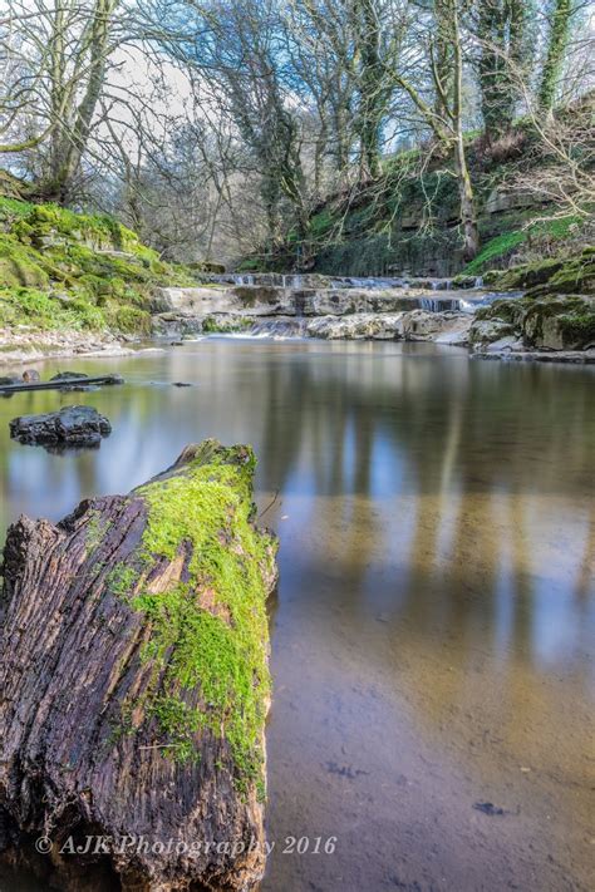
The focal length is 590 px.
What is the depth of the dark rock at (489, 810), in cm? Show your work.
Edges: (475, 802), (503, 816)
Physical size ≈ 5.5 cm
Size in the image = √((503 - 475)² + (816 - 802)²) = 31 px
Distance from the camera = focal length · physical size / size in the image = 590 · 5.5 / 31 = 104.7 cm
